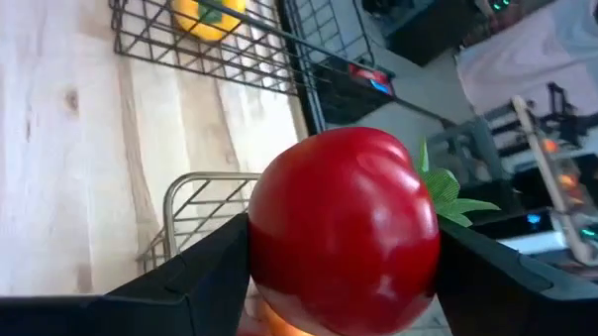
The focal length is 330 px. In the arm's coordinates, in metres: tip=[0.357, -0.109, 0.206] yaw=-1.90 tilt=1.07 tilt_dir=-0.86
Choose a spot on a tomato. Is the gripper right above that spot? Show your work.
Tomato: pixel (344, 231)
Going straight down, the gripper lands at: (347, 232)
Error right in the image ~ -0.023 m
Error up in the image ~ -0.010 m
Image right, in the arm's axes = (cos(yaw), sin(yaw)) = (cos(-1.90), sin(-1.90)) = (-0.323, -0.946)
Image up, in the arm's axes = (-sin(yaw), cos(yaw)) = (0.946, -0.323)
Move = error right * image right + error up * image up = -0.023 * (-0.323, -0.946) + (-0.010) * (0.946, -0.323) = (-0.002, 0.025) m
Target = tip + move = (0.357, -0.109) + (-0.002, 0.025) = (0.355, -0.084) m
Distance to move = sqrt((-0.002)**2 + 0.025**2) = 0.025 m
Lined up (within 0.02 m)? 0.025 >= 0.02, so no
